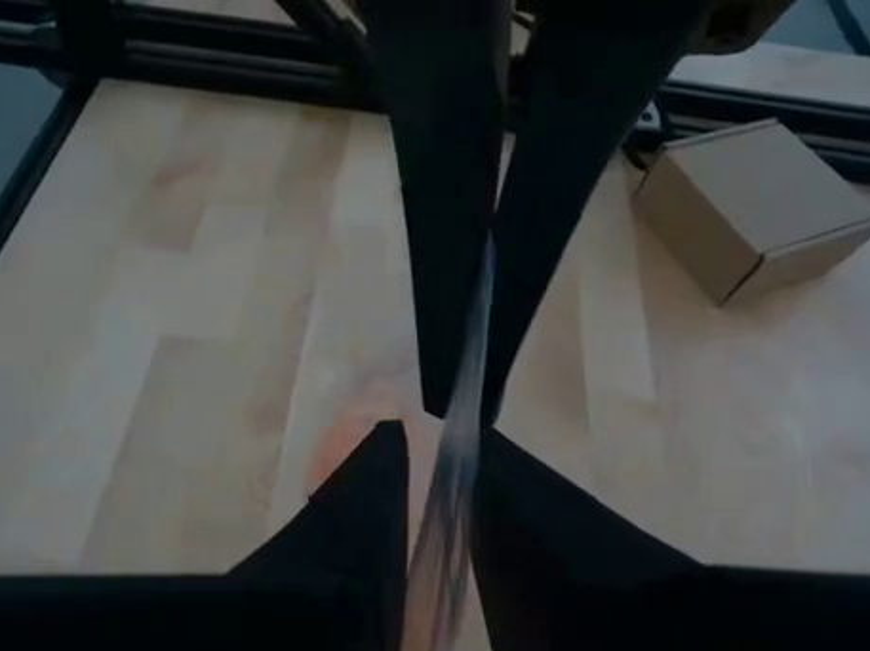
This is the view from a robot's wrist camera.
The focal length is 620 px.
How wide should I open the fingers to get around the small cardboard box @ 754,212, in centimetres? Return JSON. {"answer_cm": 11.9}
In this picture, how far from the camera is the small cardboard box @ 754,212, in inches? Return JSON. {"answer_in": 15.3}
